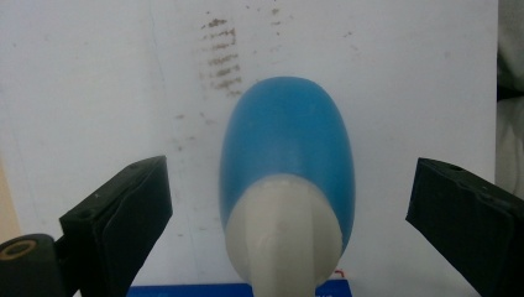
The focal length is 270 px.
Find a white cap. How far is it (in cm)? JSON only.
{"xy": [282, 228], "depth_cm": 6.9}
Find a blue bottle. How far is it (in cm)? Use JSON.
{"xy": [288, 180], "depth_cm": 7.8}
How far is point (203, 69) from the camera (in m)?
0.255
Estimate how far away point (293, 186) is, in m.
0.076
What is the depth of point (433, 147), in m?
0.245
